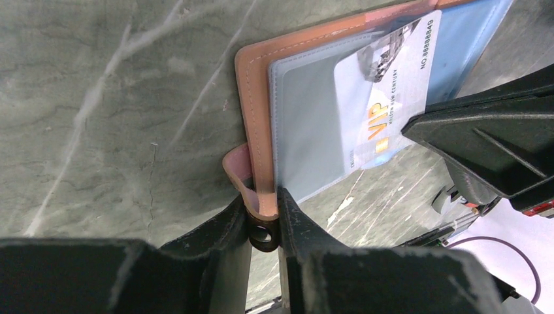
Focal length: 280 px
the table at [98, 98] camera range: 8.3 cm
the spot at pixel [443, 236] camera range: 55.2 cm
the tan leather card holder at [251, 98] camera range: 10.8 cm
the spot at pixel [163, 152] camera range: 10.7 cm
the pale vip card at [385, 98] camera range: 14.2 cm
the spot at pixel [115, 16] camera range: 7.3 cm
